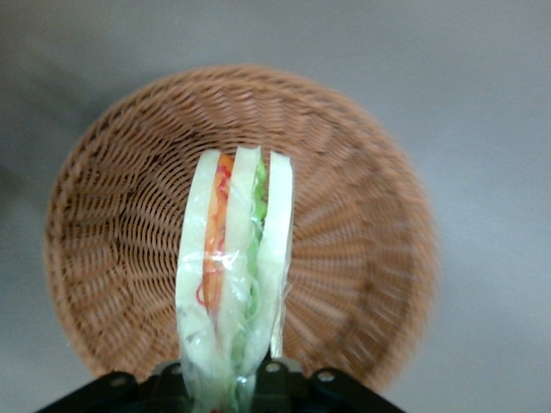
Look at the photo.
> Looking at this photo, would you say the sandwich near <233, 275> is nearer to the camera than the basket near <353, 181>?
Yes.
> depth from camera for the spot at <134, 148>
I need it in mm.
I'd say 255 mm.
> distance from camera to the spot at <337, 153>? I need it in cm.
25.2 cm.
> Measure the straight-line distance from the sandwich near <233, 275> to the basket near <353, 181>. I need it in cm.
My estimate is 16.8 cm.
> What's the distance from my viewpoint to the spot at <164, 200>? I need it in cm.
Somewhere near 27.8 cm.
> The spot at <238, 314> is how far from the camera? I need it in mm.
It's roughly 115 mm from the lens.
